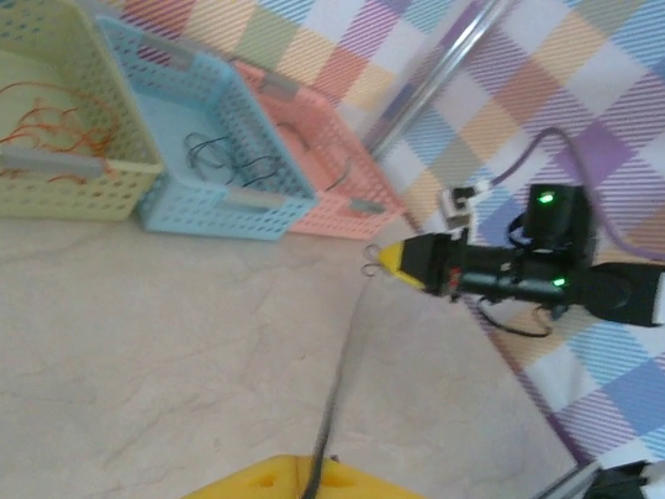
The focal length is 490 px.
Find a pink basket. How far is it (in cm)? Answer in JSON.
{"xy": [359, 203], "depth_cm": 66.5}
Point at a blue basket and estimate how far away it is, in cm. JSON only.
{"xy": [193, 95], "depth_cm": 71.2}
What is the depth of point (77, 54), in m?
0.565
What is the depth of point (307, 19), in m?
0.763
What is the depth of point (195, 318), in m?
0.475
